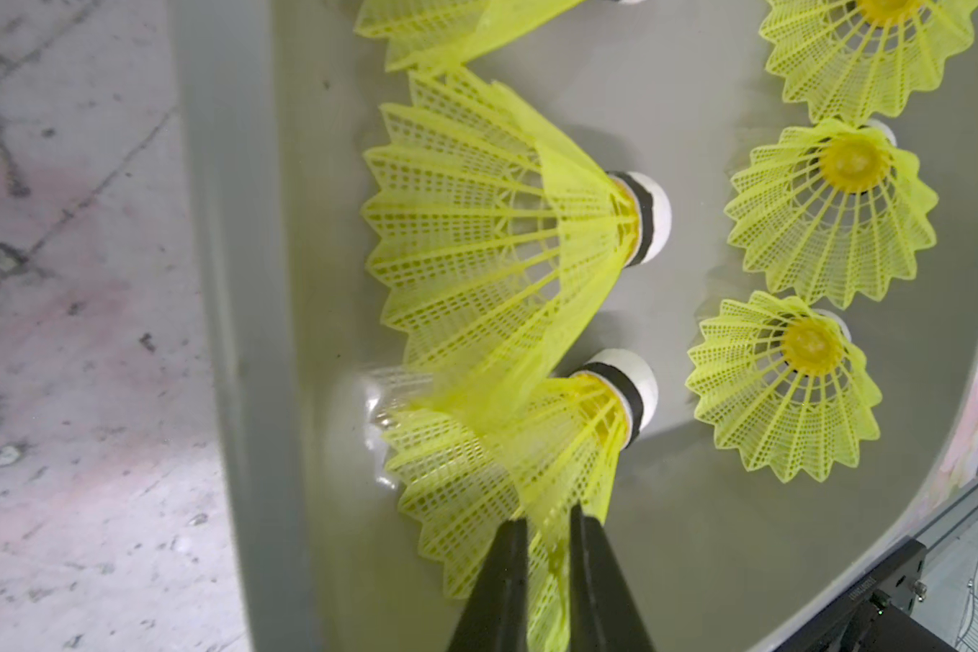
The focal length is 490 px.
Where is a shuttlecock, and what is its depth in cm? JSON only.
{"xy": [787, 392], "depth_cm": 20.1}
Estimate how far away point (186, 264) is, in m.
0.102
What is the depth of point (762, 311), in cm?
18.9
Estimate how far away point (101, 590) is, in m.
0.107
